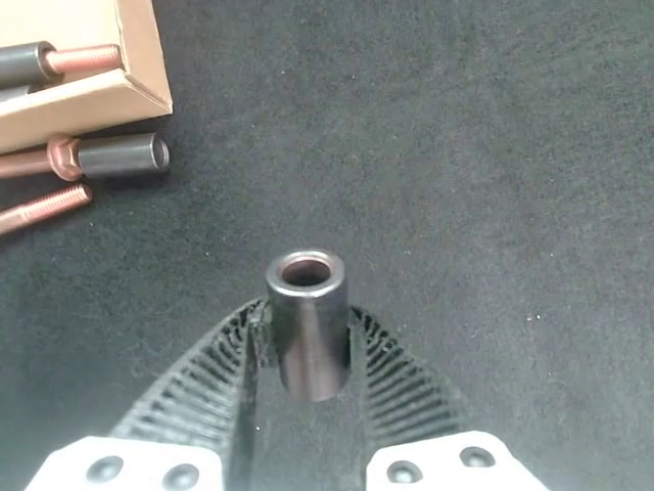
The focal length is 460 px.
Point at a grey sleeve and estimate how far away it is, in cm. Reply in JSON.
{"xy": [308, 318], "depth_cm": 10.9}
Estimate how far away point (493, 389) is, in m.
0.203
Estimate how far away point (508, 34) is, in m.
0.205
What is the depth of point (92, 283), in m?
0.222
